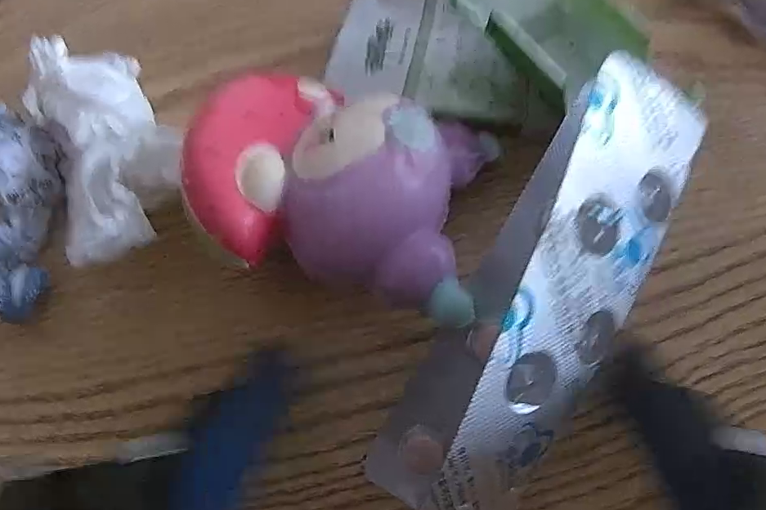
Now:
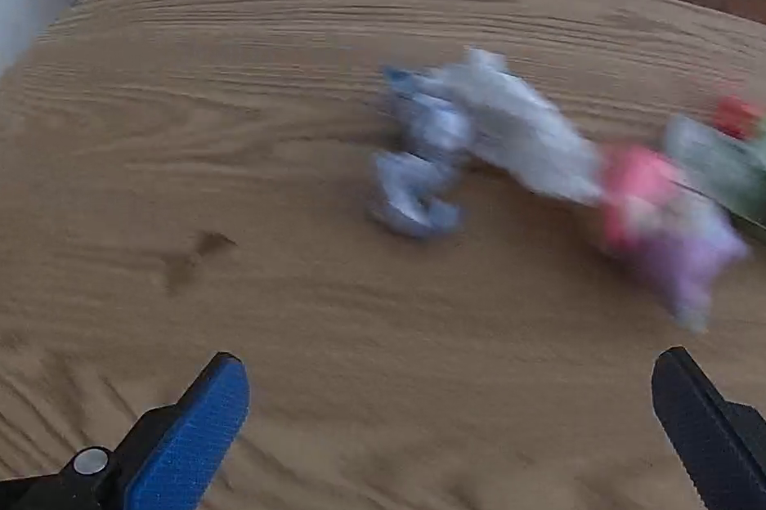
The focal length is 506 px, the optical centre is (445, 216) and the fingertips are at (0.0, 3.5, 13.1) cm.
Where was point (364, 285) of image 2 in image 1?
out of view
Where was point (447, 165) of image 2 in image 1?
[16, 215]
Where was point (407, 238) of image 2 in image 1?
[11, 323]
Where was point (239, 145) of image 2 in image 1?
out of view
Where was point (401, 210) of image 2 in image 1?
out of view
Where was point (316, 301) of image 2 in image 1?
out of view
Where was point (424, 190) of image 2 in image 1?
[6, 257]
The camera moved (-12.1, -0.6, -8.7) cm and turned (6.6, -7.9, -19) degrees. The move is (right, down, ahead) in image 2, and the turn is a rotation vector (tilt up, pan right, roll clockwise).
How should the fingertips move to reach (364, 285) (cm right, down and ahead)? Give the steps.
Same point in image 1: out of view, so can't triangulate
Depth by eye ≈ 21.9 cm
Right of the camera = (x − centre x) × depth ÷ focal length = (364 − 445) × 21.9 ÷ 506 = -3.5 cm
Down from the camera = (y − centre y) × depth ÷ focal length = (285 − 216) × 21.9 ÷ 506 = 3.0 cm
Offset = (right, down, depth) − fingertips = (-3.5, 3.0, 21.9) − (0.0, 3.5, 13.1) = (-3.5, -0.5, 8.8) cm
Between the fingers? no
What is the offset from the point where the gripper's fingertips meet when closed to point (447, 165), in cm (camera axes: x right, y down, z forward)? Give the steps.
Same point in image 1: (16, 215)
Lens distortion: too large to triangulate
Depth by eye ≈ 23.9 cm
Right of the camera = (x − centre x) × depth ÷ focal length = (447 − 445) × 23.9 ÷ 506 = 0.1 cm
Down from the camera = (y − centre y) × depth ÷ focal length = (165 − 216) × 23.9 ÷ 506 = -2.4 cm
Offset = (right, down, depth) − fingertips = (0.1, -2.4, 23.9) − (0.0, 3.5, 13.1) = (0.1, -5.9, 10.8) cm
Between the fingers? no
